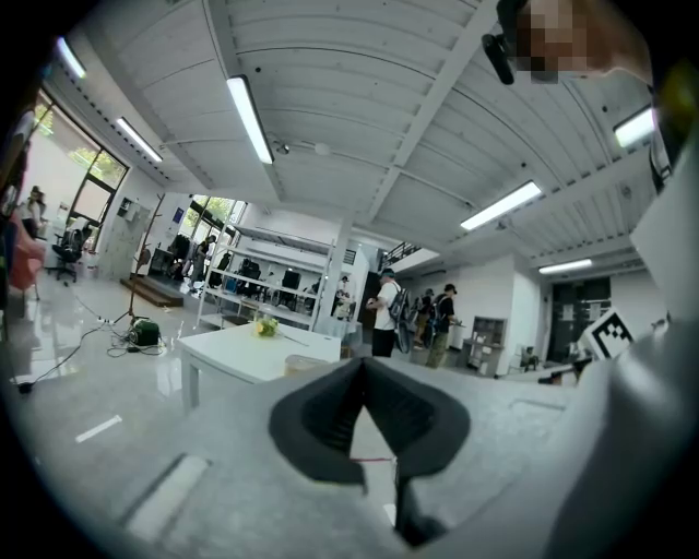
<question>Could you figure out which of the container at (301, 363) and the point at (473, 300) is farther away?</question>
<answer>the point at (473, 300)</answer>
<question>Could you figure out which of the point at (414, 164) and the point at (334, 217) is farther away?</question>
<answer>the point at (334, 217)</answer>
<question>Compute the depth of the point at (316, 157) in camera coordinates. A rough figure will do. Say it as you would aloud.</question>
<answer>two hundred three centimetres</answer>
